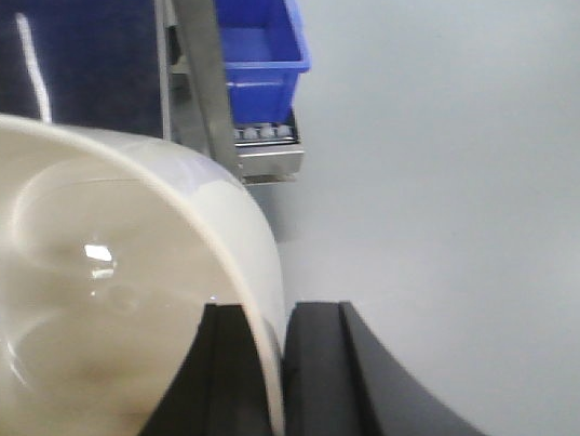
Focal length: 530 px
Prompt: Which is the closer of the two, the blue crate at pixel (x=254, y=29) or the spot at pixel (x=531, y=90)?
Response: Should be the blue crate at pixel (x=254, y=29).

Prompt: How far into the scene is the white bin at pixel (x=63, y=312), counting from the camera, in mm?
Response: It's 175 mm away.

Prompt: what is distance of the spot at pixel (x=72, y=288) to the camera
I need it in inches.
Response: Maybe 6.9 in.

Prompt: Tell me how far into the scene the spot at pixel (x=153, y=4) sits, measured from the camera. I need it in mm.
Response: It's about 462 mm away.

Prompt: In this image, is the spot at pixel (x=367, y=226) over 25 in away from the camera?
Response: Yes

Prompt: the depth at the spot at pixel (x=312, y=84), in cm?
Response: It's roughly 158.0 cm from the lens.

